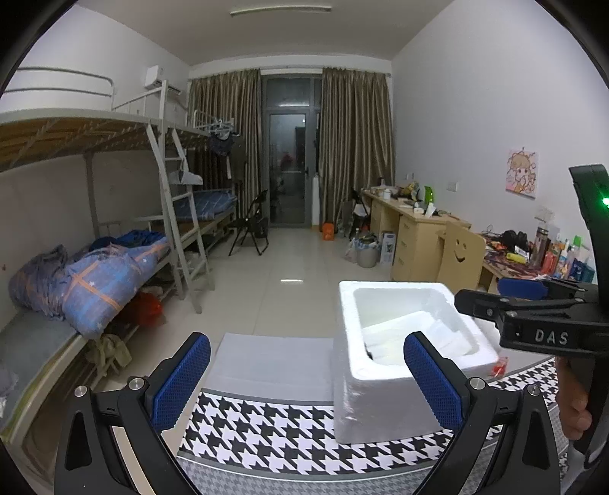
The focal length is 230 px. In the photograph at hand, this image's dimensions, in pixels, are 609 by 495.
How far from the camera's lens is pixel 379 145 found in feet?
10.486

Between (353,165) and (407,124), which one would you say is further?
(353,165)

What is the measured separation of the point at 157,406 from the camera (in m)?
0.058

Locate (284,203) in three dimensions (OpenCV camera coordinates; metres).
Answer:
(-0.364, -1.018, 3.755)

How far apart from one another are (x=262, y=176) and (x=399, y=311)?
11.875ft

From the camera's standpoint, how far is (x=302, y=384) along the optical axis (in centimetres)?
34.7

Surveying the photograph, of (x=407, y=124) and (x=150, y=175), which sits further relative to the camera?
(x=407, y=124)

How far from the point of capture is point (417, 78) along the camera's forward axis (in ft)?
6.616

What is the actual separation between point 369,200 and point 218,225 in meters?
2.105

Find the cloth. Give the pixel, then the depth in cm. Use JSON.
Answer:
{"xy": [266, 427], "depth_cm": 26.9}

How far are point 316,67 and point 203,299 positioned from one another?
3.651 m

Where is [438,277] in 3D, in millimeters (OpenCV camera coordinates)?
(817, 74, 1289)

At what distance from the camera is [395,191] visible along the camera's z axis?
2649mm

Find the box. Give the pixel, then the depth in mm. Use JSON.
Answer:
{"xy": [345, 396], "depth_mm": 209}

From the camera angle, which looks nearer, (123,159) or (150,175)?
(123,159)

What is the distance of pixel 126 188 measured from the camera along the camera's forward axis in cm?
197.0

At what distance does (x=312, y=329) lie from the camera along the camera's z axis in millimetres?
1603

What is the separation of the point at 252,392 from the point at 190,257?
203.0 cm

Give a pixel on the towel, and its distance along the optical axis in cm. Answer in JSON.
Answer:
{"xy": [396, 328], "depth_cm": 30.4}

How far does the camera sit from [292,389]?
1.102 feet
